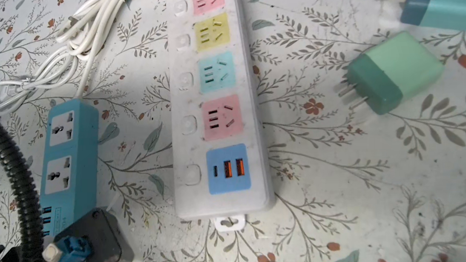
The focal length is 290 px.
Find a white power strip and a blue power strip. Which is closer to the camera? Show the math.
White power strip: at (223, 185), depth ≈ 22.6 cm
Blue power strip: at (70, 155), depth ≈ 30.3 cm
Compare the depths: 22.6 < 30.3
Answer: white power strip
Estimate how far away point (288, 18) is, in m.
0.283
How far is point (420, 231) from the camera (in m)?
0.191
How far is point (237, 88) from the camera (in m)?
0.248
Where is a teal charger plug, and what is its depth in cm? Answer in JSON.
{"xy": [444, 1], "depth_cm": 20.5}
